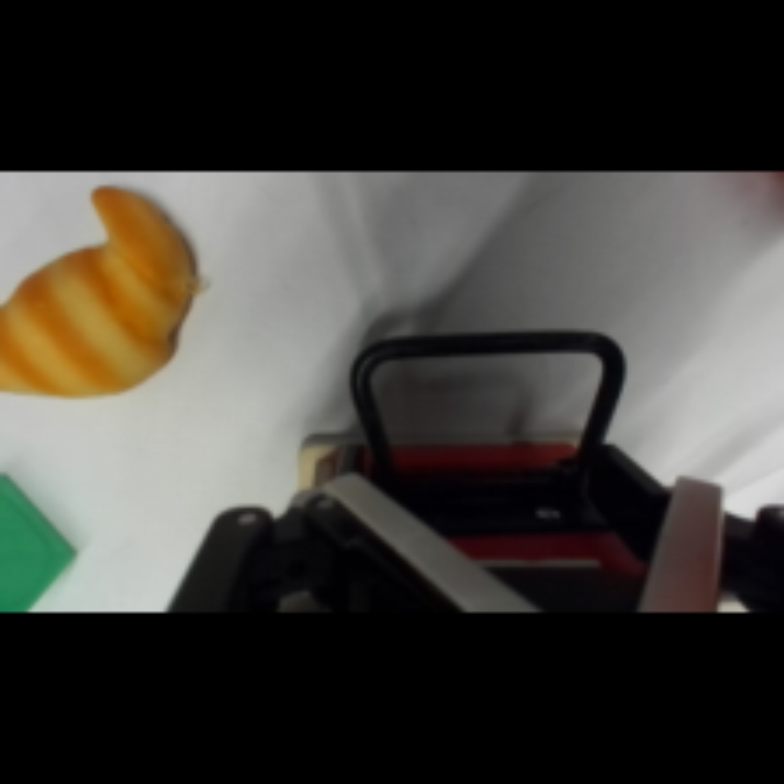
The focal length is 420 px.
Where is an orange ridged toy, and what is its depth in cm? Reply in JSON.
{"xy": [96, 299], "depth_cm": 16.2}
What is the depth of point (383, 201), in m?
0.177
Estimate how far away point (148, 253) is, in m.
0.164
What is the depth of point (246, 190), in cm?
17.2
